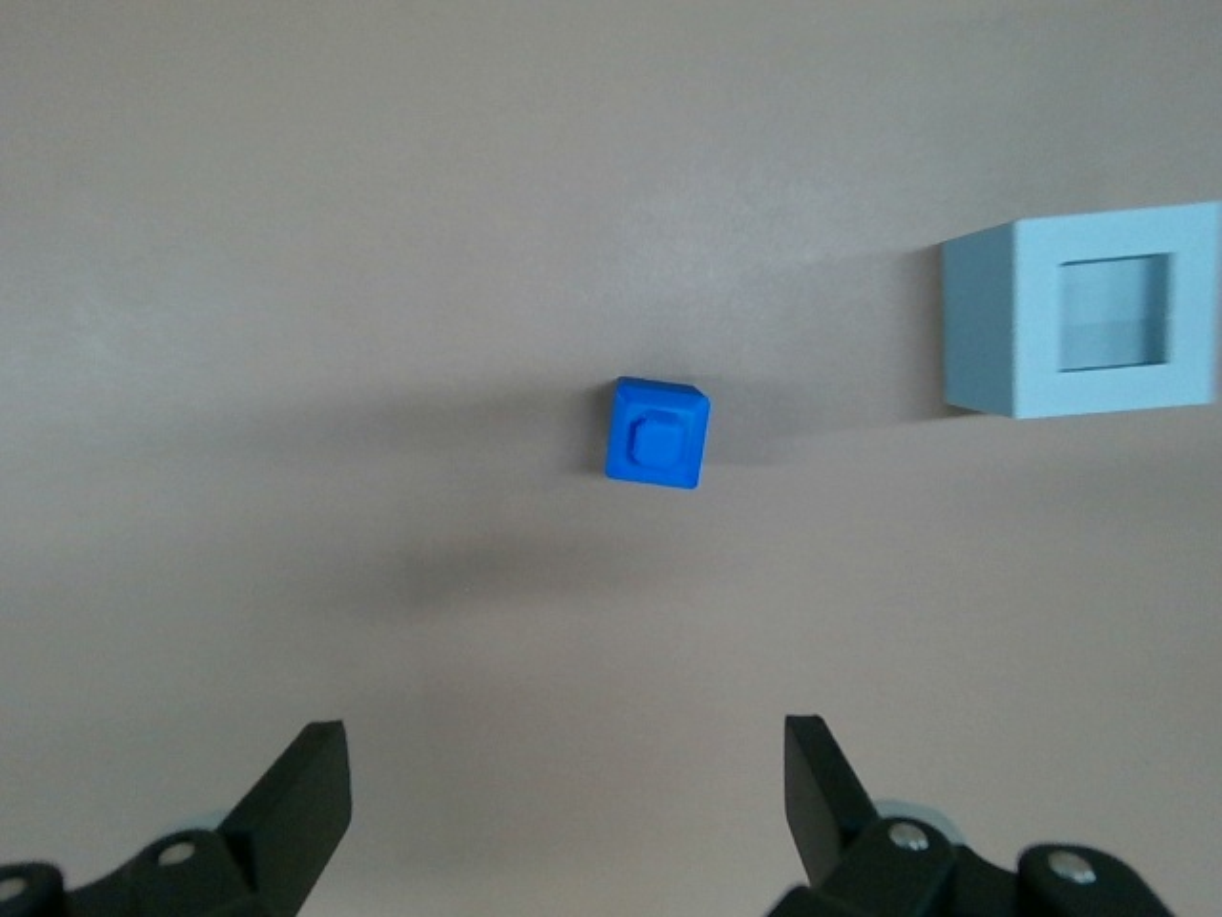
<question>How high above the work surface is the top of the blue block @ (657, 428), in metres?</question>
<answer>0.078</answer>
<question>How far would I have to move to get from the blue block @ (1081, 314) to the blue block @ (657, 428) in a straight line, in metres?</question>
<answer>0.207</answer>
